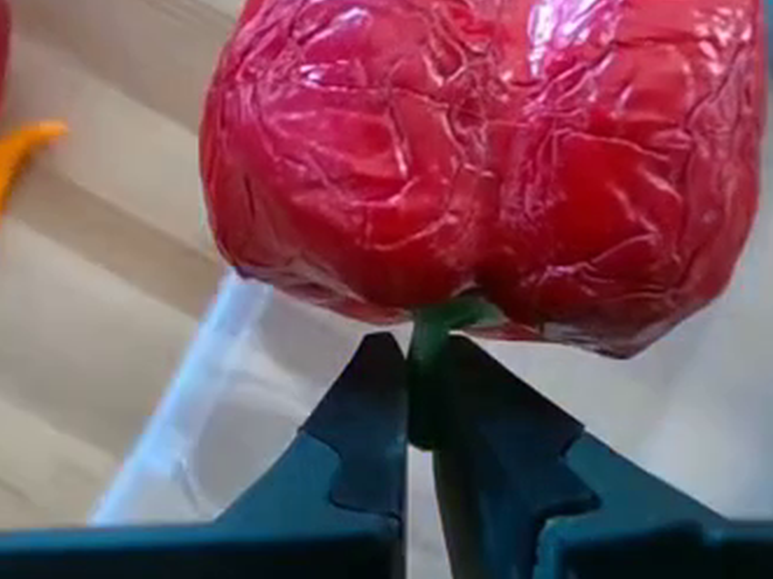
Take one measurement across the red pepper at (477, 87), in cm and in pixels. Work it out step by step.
Actual size ≈ 6.6 cm
Edges: (211, 87), (762, 87)
Size in the image = 762 - 211 = 551 px
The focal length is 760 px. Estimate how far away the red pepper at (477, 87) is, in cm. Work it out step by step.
Depth = focal length × actual size / size in the image = 760 × 6.6 / 551 = 9.1 cm
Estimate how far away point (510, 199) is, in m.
0.085
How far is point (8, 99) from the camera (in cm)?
20.0
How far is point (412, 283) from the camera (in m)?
0.085
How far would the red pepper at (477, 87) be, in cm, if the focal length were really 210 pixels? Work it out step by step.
Depth = focal length × actual size / size in the image = 210 × 6.6 / 551 = 2.5 cm
